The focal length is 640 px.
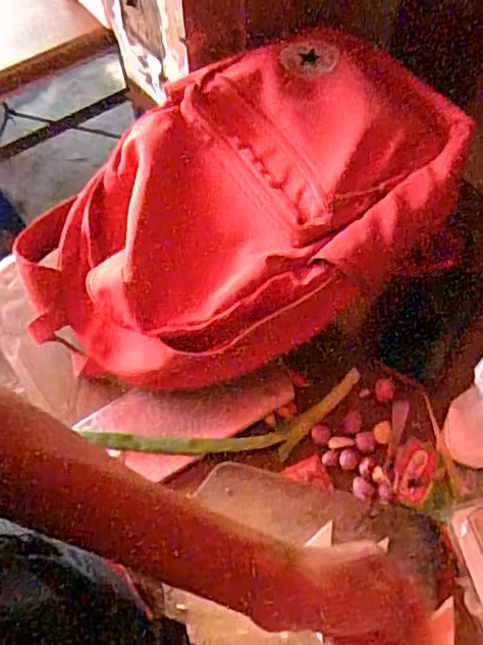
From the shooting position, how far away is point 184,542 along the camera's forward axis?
387mm

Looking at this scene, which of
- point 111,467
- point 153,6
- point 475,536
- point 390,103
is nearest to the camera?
point 111,467

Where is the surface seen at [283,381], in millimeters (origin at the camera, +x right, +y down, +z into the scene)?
(47, 64, 707)

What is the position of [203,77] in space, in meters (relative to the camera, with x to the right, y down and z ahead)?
(-0.045, -0.284, 0.721)

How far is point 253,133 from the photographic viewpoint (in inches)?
27.34

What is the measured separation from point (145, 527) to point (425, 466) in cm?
35.6

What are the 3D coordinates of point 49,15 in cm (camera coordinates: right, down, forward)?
(-32.3, -51.5, 104.1)

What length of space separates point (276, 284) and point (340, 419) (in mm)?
170

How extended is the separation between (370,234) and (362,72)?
0.225m

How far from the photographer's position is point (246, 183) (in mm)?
679

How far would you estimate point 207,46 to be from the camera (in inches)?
31.12

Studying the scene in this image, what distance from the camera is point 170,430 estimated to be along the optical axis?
0.678 metres

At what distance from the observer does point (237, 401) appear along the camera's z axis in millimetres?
697

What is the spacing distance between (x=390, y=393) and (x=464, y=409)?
81 mm

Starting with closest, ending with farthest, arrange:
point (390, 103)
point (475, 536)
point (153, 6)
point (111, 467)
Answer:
point (111, 467)
point (475, 536)
point (390, 103)
point (153, 6)

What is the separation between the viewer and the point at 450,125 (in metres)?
0.652

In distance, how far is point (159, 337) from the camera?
0.624 metres

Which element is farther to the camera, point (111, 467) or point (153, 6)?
point (153, 6)

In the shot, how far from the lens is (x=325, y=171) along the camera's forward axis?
0.651 m

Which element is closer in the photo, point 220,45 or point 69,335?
point 69,335

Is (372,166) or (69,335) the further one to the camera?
(69,335)

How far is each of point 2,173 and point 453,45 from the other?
1.386 meters

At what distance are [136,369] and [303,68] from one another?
39.0 cm
